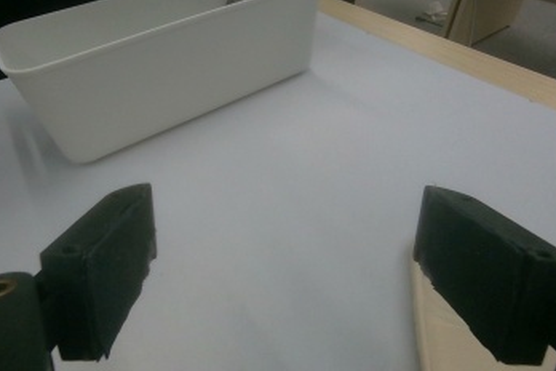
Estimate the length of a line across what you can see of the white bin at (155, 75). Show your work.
True span: about 25.5 cm
Edge pixels: (26, 99), (313, 22)
Span in pixels = sqrt((313 - 26)^2 + (99 - 22)^2) = 297 px
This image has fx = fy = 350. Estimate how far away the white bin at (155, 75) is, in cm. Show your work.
Distance = focal length * true span / span in pixels = 350 * 25.5 / 297 = 30.1 cm
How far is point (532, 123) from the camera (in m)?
0.30
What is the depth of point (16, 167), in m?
0.30
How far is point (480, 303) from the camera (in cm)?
7.4
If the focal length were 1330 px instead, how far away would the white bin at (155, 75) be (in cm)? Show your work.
Distance = focal length * true span / span in pixels = 1330 * 25.5 / 297 = 114.2 cm
